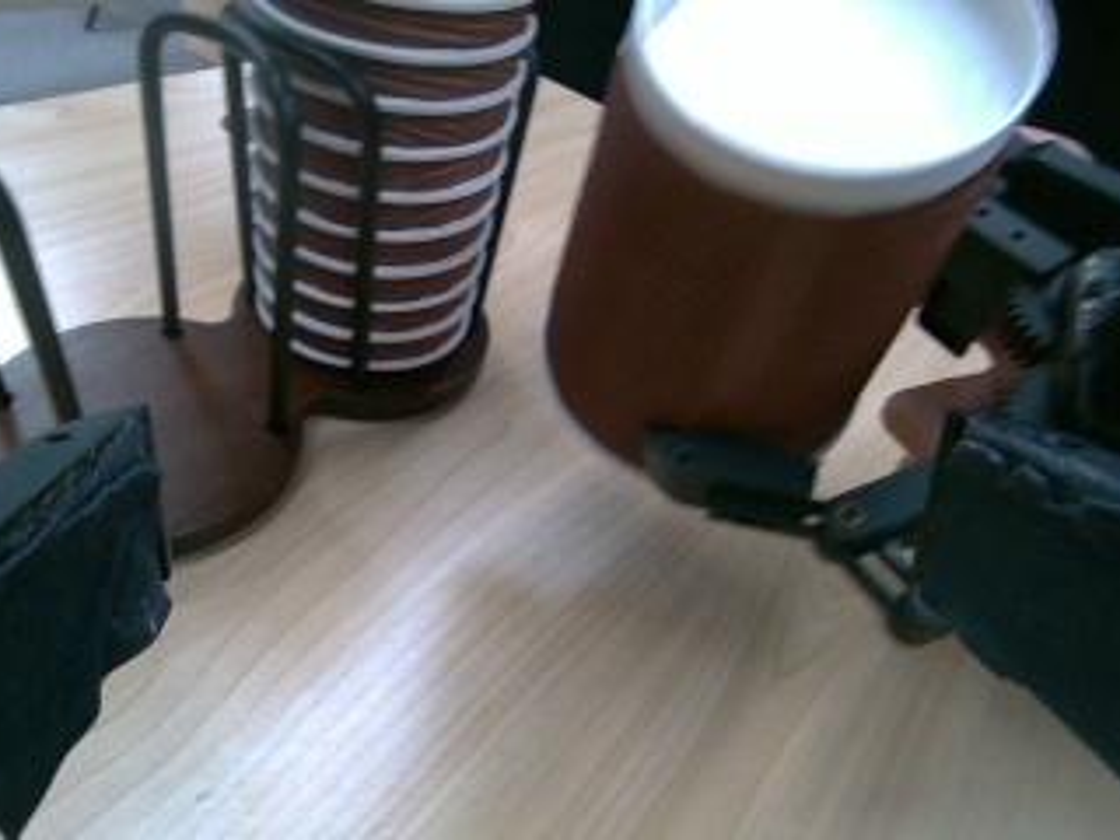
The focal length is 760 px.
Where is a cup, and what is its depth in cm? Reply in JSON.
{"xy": [810, 120], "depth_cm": 13.4}
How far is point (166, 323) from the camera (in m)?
0.284
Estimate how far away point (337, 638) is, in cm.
22.3
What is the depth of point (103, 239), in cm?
34.5
